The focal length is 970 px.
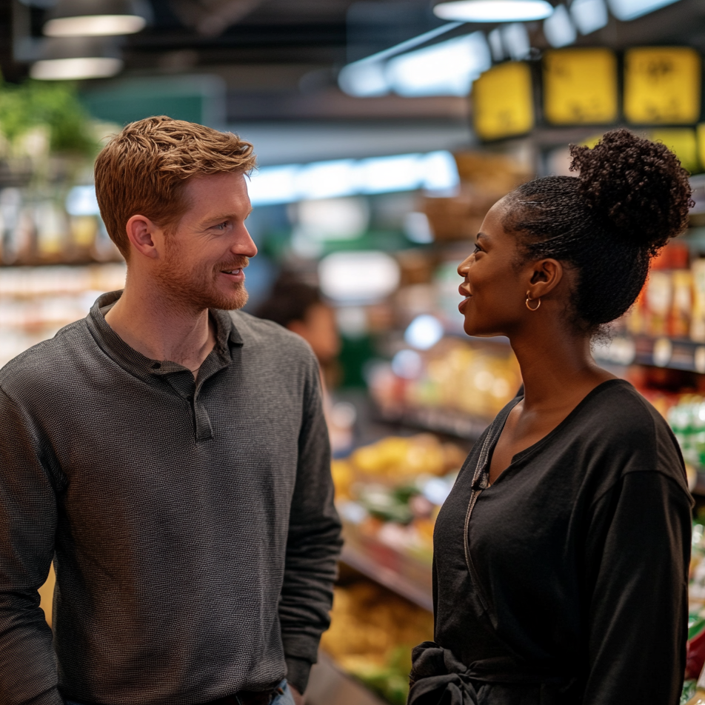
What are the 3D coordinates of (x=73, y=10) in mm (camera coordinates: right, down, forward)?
(-1605, -1968, 5623)

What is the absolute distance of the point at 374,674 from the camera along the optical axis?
12.4 feet

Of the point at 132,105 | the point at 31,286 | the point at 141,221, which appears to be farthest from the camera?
the point at 132,105

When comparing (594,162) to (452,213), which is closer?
(594,162)

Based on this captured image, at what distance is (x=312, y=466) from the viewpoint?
2196 mm

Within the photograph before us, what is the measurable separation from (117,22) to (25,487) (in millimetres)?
4626

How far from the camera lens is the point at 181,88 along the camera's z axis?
9834mm

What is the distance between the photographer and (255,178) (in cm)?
1287

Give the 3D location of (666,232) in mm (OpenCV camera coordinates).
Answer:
(510, -195, 1580)

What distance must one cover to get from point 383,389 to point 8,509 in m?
4.31

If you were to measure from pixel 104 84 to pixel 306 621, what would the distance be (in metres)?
9.78

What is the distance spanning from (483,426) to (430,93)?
303 inches

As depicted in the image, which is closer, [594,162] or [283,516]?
[594,162]

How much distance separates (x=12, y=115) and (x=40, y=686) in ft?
18.4

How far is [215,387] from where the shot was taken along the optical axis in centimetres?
197

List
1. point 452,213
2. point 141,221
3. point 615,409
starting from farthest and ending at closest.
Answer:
point 452,213, point 141,221, point 615,409

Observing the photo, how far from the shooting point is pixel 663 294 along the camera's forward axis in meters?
3.28

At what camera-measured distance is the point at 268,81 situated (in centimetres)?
1152

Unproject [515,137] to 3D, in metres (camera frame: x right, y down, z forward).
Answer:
(0.81, -1.07, 4.83)

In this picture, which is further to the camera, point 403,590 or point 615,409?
point 403,590

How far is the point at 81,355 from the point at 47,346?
0.07 m

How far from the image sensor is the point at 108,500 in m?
1.80

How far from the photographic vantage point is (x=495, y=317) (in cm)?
165
